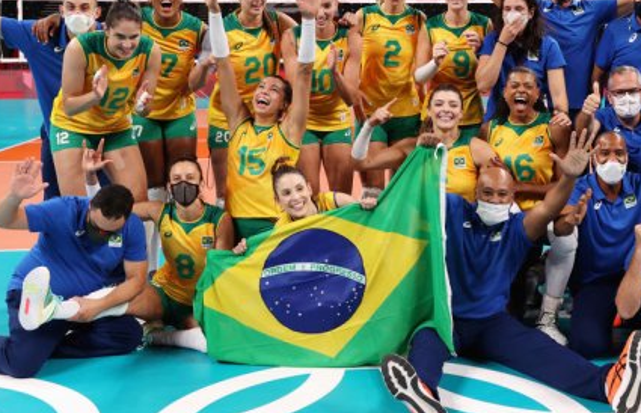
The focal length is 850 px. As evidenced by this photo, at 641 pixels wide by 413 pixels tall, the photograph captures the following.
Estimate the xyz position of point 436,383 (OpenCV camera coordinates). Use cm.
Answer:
(59, 91, 433)

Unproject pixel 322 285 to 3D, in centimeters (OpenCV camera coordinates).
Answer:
(1, 46, 501)

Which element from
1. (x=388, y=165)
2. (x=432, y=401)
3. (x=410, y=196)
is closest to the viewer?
(x=432, y=401)

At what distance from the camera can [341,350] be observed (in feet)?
16.1

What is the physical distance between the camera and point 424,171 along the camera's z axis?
15.8 ft

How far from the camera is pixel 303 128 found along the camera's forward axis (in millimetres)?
5652

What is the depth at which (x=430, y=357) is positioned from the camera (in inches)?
175

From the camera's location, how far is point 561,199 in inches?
182

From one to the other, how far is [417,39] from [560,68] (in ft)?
3.94

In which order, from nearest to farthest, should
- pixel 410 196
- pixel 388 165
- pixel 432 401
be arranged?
1. pixel 432 401
2. pixel 410 196
3. pixel 388 165

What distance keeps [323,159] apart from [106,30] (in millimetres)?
1983

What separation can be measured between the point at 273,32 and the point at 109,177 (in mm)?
1628

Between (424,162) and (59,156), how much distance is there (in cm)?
271

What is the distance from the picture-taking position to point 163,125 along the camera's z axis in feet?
22.3

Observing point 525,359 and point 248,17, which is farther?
point 248,17

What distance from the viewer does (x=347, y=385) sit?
15.2 ft

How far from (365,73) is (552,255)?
86.8 inches

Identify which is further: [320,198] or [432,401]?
[320,198]

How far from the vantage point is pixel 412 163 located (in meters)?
4.87

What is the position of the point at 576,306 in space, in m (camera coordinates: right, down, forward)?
(1.60, 0.63, 5.25)

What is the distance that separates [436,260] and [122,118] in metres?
2.70

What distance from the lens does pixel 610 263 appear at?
5.25 m
